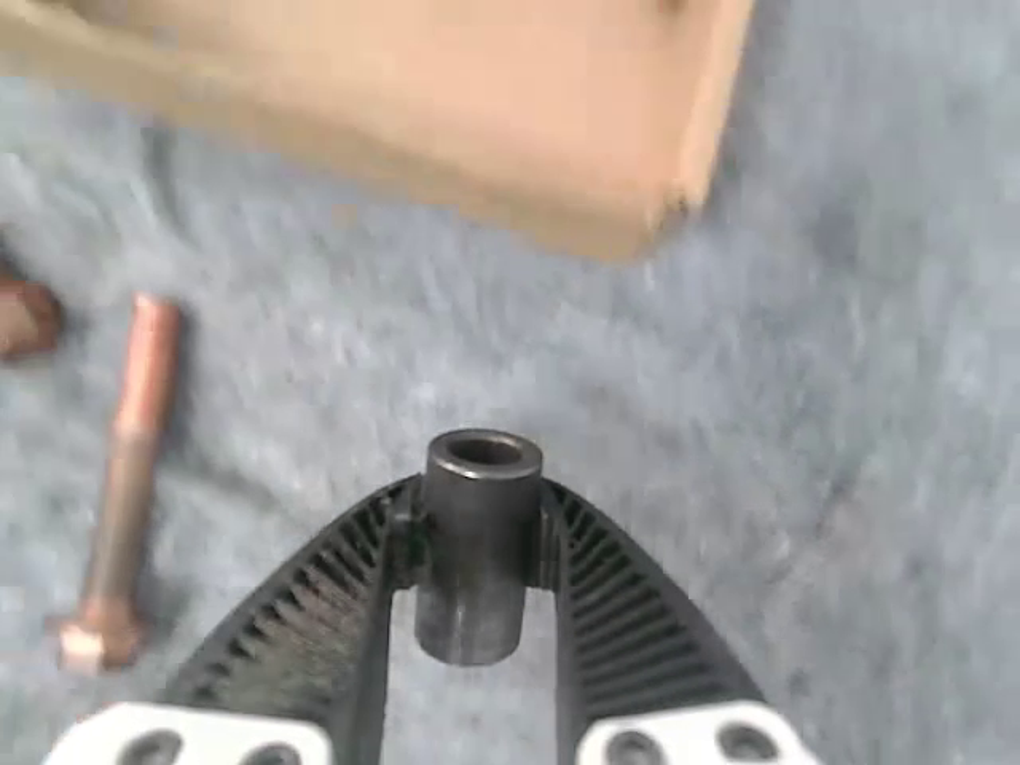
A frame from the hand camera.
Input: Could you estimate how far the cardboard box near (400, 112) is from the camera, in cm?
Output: 17 centimeters
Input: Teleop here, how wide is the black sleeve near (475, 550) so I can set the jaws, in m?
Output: 0.02 meters
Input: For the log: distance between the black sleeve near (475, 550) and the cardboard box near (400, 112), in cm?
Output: 11 centimeters
